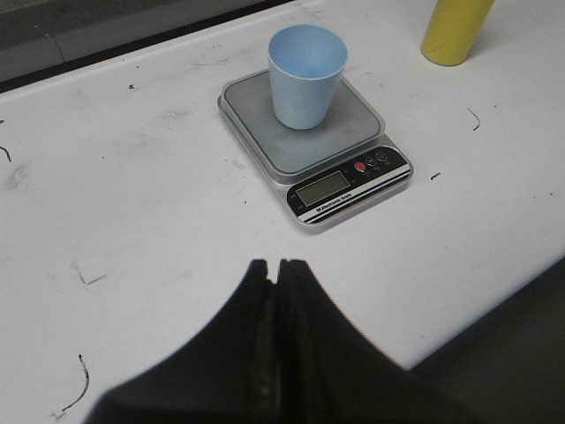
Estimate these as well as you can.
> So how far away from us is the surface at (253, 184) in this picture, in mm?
464mm
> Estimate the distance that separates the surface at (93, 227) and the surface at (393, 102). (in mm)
375mm
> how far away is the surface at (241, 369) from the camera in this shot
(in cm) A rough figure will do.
7cm
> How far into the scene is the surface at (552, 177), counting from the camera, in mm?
493mm
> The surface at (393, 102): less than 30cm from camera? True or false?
False
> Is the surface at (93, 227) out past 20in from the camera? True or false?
False
